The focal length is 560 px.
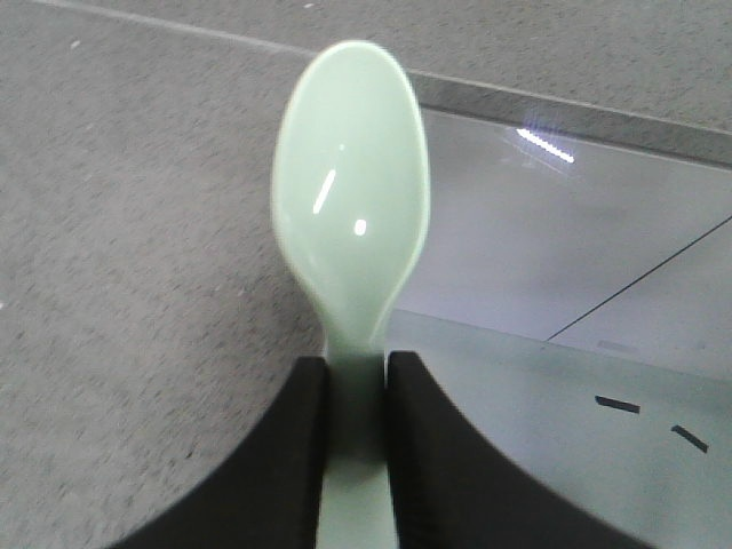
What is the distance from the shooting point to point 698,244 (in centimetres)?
67.9

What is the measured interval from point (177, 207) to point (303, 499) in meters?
0.396

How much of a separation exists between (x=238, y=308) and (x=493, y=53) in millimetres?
336

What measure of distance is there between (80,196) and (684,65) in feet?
1.799

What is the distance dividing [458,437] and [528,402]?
1.091 m

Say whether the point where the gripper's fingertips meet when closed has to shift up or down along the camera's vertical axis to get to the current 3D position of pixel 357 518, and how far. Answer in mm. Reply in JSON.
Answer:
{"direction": "down", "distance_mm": 35}

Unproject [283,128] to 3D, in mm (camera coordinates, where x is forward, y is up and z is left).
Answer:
(146, 31, 18)

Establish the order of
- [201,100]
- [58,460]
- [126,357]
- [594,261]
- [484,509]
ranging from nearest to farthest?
[484,509], [58,460], [126,357], [201,100], [594,261]

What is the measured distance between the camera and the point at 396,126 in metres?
0.137

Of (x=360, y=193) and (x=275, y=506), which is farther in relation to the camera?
(x=360, y=193)

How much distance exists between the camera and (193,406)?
1.222 ft

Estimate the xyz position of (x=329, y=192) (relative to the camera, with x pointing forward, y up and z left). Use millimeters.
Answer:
(132, 13, 5)

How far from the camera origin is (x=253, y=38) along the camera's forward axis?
52.1 centimetres

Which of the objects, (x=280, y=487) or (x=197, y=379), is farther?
(x=197, y=379)

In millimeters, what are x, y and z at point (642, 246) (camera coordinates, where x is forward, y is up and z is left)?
(717, 5, -363)

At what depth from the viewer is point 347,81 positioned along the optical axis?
140mm

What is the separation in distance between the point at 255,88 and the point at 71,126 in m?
0.153

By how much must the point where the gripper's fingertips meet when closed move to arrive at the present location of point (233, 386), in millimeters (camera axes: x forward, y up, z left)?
(258, -60, 79)

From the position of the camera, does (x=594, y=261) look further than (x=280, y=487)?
Yes

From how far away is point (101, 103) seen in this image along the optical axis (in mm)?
478

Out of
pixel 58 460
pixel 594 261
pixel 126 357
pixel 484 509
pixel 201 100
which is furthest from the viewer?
pixel 594 261

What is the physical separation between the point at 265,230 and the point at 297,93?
0.994ft

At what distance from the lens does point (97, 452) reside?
1.173 ft

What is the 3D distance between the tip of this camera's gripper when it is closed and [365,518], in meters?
0.040

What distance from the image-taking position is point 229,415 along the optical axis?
370mm

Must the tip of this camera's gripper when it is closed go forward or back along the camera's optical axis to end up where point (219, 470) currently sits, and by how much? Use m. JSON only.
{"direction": "back", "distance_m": 0.043}

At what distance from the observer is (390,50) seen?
0.509 metres
